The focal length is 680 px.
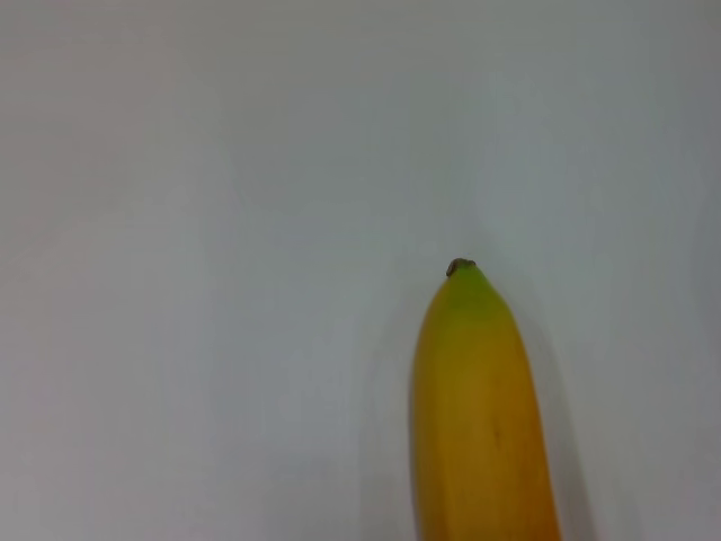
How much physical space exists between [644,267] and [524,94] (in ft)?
0.28

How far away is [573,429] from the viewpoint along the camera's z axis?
0.23 metres

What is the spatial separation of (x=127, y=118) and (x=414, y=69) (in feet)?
0.40

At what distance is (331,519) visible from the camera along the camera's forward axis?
0.741ft

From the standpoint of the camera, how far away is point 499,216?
0.867ft

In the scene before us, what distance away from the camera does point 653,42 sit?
292 mm

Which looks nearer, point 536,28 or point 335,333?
point 335,333

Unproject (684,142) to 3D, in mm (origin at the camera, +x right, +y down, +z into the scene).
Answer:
(131, -52, 274)

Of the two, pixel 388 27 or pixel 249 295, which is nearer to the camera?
pixel 249 295

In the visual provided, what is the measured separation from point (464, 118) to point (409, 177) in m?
0.04

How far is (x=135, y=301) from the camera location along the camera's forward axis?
25.7 centimetres

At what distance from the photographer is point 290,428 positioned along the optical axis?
237 mm

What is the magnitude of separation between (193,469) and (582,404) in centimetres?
13.5

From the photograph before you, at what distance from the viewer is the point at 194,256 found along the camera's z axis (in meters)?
0.26

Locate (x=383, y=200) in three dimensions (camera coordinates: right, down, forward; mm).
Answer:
(12, -29, 269)

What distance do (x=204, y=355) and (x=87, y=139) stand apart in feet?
0.36

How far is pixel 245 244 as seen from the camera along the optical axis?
0.26m

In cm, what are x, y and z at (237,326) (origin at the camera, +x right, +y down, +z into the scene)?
(-4.2, 1.9, 25.2)

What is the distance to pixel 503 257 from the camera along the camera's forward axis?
25.8 cm

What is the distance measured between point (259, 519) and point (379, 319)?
0.259 ft

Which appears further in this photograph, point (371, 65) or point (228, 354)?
point (371, 65)
